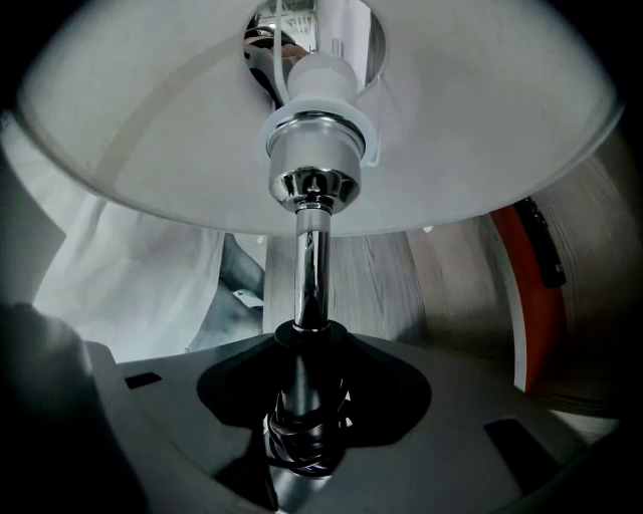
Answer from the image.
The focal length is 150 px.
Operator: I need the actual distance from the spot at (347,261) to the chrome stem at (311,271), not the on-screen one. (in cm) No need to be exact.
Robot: That's roughly 36 centimeters.
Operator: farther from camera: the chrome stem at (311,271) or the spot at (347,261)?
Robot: It's the spot at (347,261).
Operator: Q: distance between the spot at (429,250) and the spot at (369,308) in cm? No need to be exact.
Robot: I get 23 centimeters.
